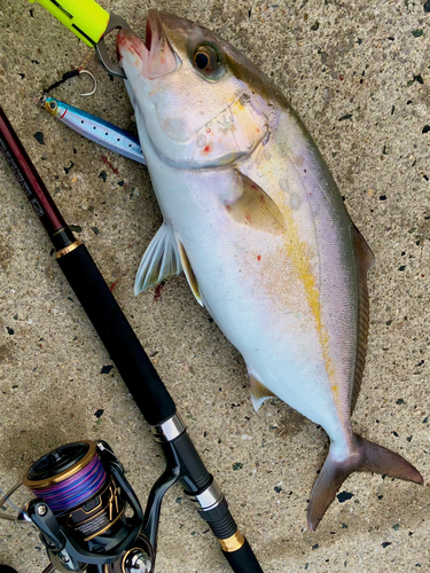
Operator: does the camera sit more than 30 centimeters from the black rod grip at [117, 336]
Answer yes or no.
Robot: yes
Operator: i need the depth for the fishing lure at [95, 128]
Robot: 41.1 centimeters
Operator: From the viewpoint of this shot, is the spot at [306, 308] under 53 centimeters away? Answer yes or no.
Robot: yes
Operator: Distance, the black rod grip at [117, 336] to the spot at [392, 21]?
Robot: 34.4 centimeters
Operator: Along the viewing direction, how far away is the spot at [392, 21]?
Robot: 45.4 centimeters
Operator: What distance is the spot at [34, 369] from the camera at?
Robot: 44.1 centimeters
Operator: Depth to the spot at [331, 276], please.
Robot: 41.0 centimeters
